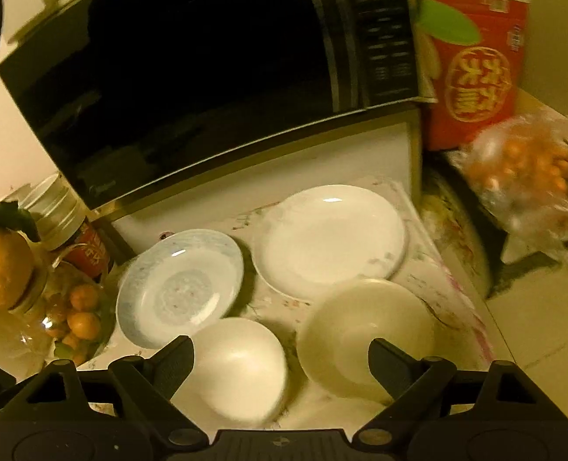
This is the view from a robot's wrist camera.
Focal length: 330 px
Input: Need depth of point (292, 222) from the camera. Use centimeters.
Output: Somewhere near 47.2 cm.
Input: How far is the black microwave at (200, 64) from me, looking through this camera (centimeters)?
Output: 29.9 cm or so.
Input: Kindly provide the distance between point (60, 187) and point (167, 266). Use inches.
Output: Roughly 7.9 in in a straight line.
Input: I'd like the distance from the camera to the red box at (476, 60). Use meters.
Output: That's 0.466 m.
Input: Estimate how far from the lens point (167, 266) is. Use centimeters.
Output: About 46.2 cm from the camera.
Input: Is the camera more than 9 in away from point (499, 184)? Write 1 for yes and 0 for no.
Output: 1
